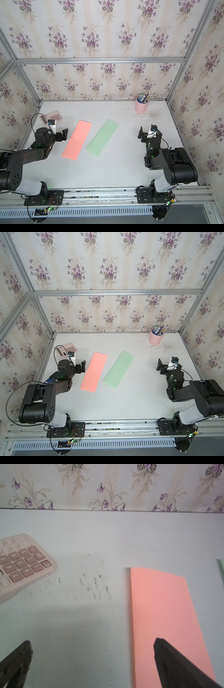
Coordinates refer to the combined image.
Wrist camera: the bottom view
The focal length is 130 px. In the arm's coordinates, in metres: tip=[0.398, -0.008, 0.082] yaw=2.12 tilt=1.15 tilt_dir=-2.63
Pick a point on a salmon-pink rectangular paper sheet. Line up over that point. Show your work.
Salmon-pink rectangular paper sheet: at (166, 612)
Spot straight below the gripper: (89, 659)
Offset right in the image ≈ 0.124 m
Offset up in the image ≈ 0.063 m
Image right, in the arm's axes = (cos(yaw), sin(yaw)) = (cos(2.12), sin(2.12)) = (-0.522, 0.853)
Image up, in the arm's axes = (-sin(yaw), cos(yaw)) = (-0.853, -0.522)
Move = offset right · image right + offset up · image up = 0.124 · (-0.522, 0.853) + 0.063 · (-0.853, -0.522) = (-0.118, 0.073) m
Target = tip + move = (0.398, -0.008) + (-0.118, 0.073) = (0.280, 0.065) m
Length of the move = √((-0.118)² + 0.073²) = 0.139 m
Lined up before moving (within 0.02 m)? 0.139 ≥ 0.02, so no
